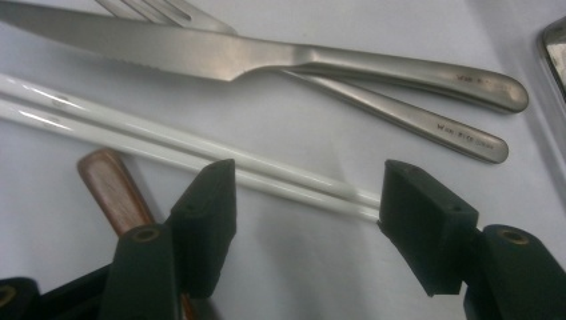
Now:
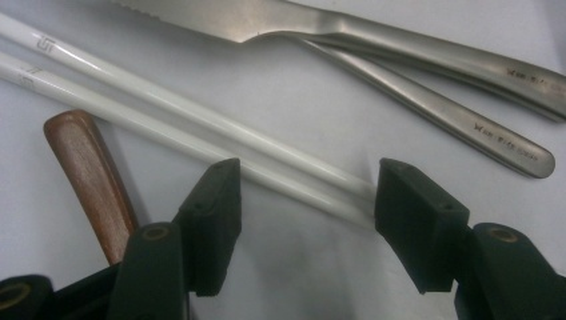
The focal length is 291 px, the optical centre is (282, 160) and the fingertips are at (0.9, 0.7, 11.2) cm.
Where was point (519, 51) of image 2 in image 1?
[465, 58]
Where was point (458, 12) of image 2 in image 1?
[410, 32]
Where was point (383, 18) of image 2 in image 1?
[348, 43]
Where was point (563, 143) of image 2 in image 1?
[513, 131]
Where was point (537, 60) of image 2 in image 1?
[480, 64]
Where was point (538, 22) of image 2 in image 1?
[477, 32]
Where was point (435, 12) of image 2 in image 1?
[391, 34]
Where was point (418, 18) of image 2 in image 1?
[377, 40]
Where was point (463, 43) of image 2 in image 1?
[417, 57]
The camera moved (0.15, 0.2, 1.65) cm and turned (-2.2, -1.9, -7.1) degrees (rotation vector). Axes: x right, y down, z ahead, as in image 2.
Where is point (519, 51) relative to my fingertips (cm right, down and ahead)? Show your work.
Match in image 1: (465, 58)
Lens distortion: small
Corrected for the turn = (465, 58) rotated by (2.2, 1.9, 7.1) degrees = (494, 68)
Disparity in x = 494 - 519 = -25 px
Pixels from centre = 494 - 282 = 212 px
Depth = (focal length * move right - pixels from centre * move ahead) / disparity = (291 * 0.15 - 212 * 1.65) / (-25) = (43.65 - 349.8) / (-25) = -306.15 / (-25) = 12.2 cm
Right of the camera ≈ 10.1 cm
Down from the camera ≈ -4.6 cm
Offset = (right, down, depth) - fingertips = (10.1, -4.6, 12.2) - (0.9, 0.7, 11.2) = (9.2, -5.3, 1.0) cm
Is that point where the fingertips would close? no
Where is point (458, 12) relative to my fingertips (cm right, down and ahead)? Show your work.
Match in image 1: (410, 32)
Lens distortion: small
Corrected for the turn = (410, 32) rotated by (2.2, 1.9, 7.1) degrees = (440, 34)
Disparity in y = 34 - 12 = 22 px
Pixels from centre = 34 - 160 = -126 px
Depth = (focal length * move down - pixels from centre * move ahead) / disparity = (291 * 0.2 - (-126) * 1.65) / 22 = (58.2 - (-207.9)) / 22 = 266.1 / 22 = 12.1 cm
Right of the camera = (x - centre x) * depth / focal length = (458 - 282) * 12.1 / 291 = 7.3 cm
Down from the camera = (y - centre y) * depth / focal length = (12 - 160) * 12.1 / 291 = -6.2 cm
Offset = (right, down, depth) - fingertips = (7.3, -6.2, 12.1) - (0.9, 0.7, 11.2) = (6.4, -6.9, 0.9) cm
Is that point where the fingertips would close? no
